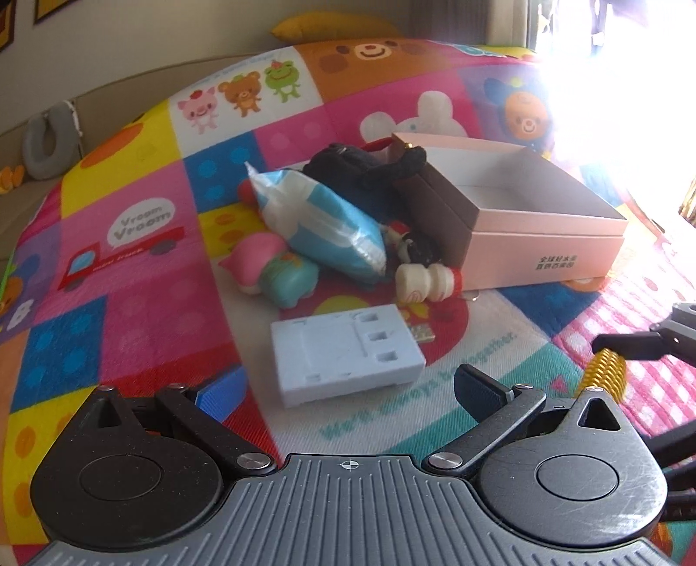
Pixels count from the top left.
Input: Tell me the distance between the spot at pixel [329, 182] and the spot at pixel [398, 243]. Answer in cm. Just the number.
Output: 8.2
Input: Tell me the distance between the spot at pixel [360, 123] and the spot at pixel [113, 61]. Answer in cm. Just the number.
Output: 125.6
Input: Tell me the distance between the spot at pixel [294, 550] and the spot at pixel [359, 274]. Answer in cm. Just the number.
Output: 19.2
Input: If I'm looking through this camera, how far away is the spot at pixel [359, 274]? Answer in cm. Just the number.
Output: 22.2
